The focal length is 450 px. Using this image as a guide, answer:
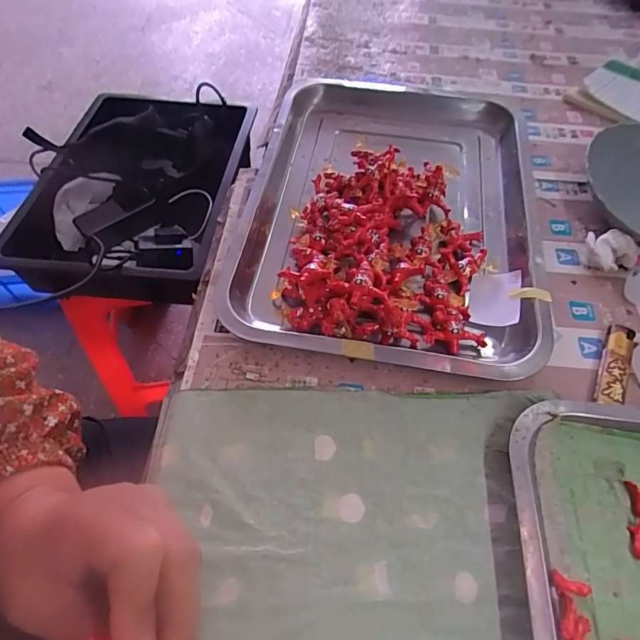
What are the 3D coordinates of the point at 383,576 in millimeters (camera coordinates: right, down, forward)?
(38, 154, 270)

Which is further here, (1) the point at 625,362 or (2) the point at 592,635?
(1) the point at 625,362

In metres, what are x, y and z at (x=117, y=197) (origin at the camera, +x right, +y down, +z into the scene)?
(-0.345, -0.209, 0.766)

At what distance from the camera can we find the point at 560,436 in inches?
12.15

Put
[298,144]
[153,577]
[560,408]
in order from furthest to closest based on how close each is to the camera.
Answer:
1. [298,144]
2. [560,408]
3. [153,577]

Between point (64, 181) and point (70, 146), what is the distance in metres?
0.087

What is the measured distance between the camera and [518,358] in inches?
13.23

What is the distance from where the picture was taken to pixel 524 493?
0.275m

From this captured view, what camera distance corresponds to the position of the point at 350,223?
380 millimetres

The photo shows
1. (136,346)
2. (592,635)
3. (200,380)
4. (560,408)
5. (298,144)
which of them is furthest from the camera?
(136,346)

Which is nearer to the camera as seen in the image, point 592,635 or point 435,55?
point 592,635

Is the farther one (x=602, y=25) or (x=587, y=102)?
(x=602, y=25)

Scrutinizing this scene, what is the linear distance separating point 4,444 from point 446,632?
28.7 cm

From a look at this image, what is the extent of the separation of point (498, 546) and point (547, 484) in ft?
0.178

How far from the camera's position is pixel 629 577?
0.268 m

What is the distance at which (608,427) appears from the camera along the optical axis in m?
0.303

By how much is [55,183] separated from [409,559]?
2.495ft

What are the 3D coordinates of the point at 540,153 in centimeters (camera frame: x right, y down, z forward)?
(23.9, -18.1, 48.7)

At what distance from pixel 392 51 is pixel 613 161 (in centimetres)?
34.4

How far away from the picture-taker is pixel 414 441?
12.39 inches

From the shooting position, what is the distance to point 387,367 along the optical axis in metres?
0.347

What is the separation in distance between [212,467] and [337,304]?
0.145 metres

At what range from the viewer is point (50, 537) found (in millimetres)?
209
